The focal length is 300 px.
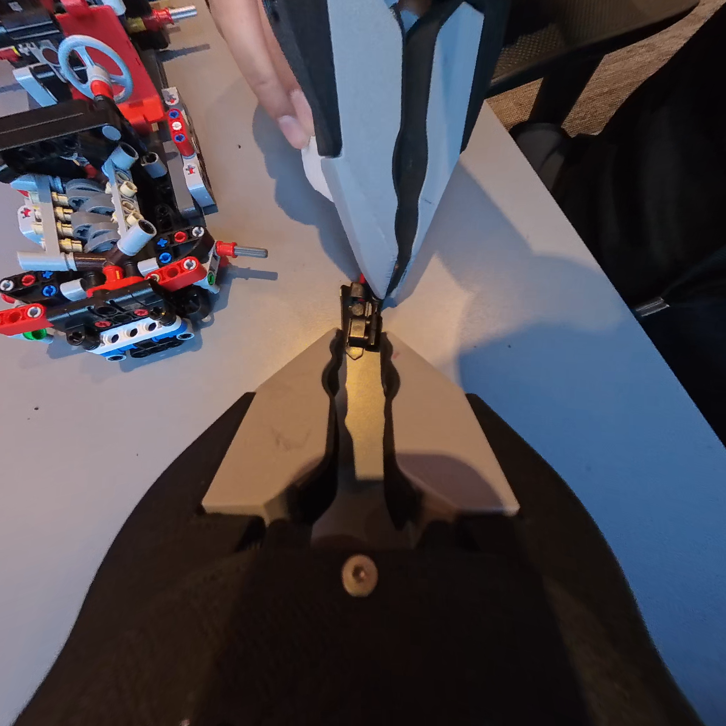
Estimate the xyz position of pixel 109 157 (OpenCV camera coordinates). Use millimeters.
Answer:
(-109, -89, 131)

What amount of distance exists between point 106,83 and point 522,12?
0.312m

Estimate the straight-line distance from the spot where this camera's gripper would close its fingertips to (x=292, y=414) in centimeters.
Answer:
7.5

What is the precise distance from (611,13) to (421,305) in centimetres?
32.1

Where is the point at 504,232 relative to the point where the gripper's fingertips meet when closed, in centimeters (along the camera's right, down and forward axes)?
(8.1, -5.9, 2.0)

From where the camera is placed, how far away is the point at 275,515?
64mm

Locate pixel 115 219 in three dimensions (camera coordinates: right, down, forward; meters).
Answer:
(-0.107, -0.062, 0.131)

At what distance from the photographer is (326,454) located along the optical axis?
0.075 metres

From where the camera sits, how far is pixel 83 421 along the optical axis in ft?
0.466

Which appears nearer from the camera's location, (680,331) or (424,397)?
(424,397)

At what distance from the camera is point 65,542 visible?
0.130 m

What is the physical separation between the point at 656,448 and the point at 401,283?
146 millimetres

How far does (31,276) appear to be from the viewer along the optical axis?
129mm

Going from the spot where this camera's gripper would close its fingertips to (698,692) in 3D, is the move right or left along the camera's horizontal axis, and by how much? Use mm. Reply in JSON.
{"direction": "right", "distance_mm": 136}

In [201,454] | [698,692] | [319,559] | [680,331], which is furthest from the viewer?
[680,331]

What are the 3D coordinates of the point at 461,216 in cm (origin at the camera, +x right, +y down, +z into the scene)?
(5.7, -8.4, 17.4)

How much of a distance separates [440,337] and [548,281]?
69 mm

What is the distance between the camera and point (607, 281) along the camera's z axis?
0.167m

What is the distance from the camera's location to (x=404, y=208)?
0.430 ft

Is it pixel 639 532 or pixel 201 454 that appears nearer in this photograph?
pixel 201 454

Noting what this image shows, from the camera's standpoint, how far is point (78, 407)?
0.471 ft

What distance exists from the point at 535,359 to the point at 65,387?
23.1 cm

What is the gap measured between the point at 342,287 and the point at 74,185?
122mm

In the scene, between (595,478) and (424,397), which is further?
(595,478)

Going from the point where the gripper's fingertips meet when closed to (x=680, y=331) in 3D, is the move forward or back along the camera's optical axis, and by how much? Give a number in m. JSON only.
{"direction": "forward", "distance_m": 0.026}

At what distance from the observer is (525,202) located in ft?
0.582

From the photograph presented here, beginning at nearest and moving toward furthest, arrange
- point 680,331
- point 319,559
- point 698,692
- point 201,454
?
1. point 319,559
2. point 201,454
3. point 698,692
4. point 680,331
